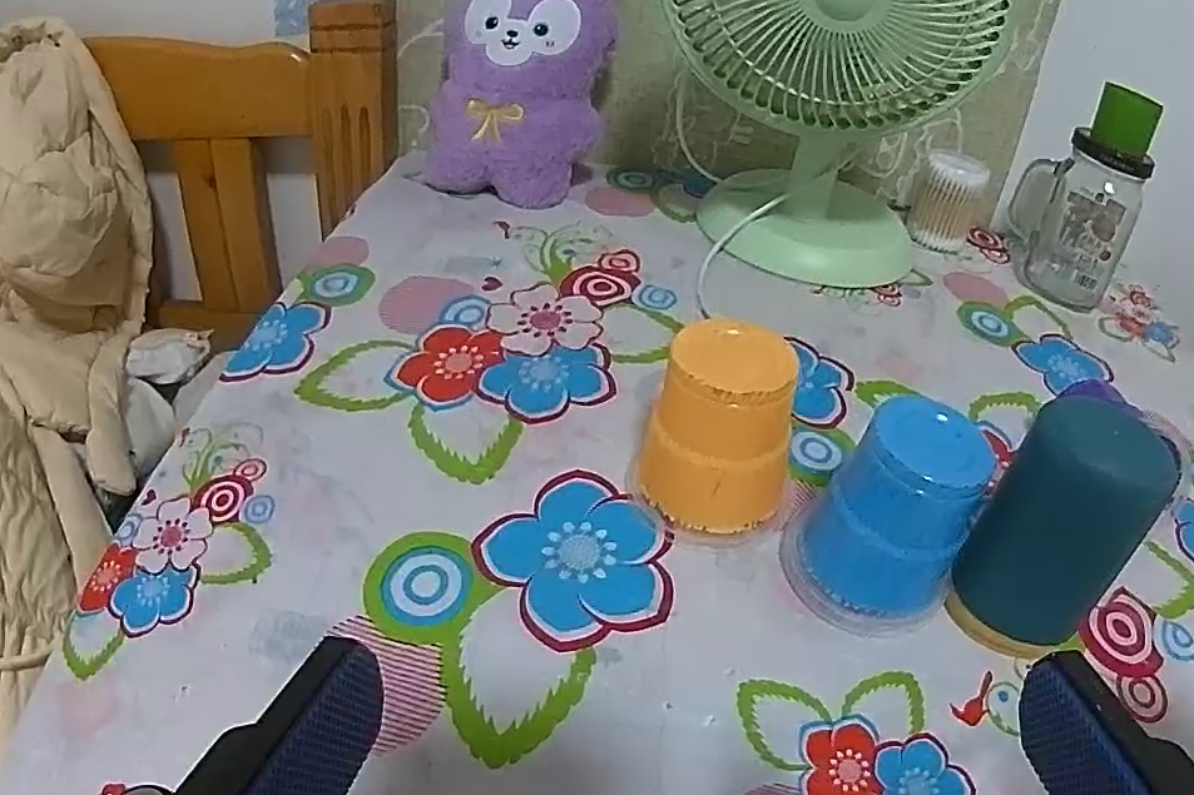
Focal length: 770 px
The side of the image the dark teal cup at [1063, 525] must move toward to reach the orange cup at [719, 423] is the left.
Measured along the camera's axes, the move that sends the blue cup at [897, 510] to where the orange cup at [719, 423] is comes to 3 inches left, 1 inch up and 1 inch forward.
